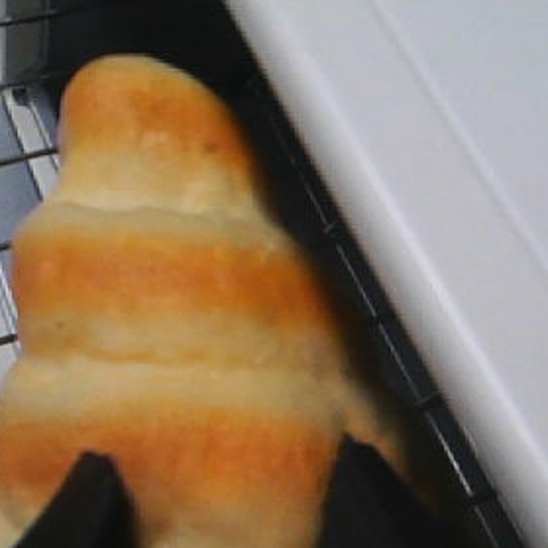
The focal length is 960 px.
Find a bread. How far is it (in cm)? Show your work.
Position in the image: (183, 342)
Edges: (5, 383), (396, 440)
Span in pixels = √((396 − 5)² + (440 − 383)²) = 395 px
True span ≈ 4.7 cm
Depth = focal length × true span ÷ span in pixels = 960 × 4.7 ÷ 395 = 11.4 cm
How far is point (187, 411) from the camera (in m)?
0.105
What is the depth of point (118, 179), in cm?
12.1
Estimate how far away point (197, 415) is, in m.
0.105
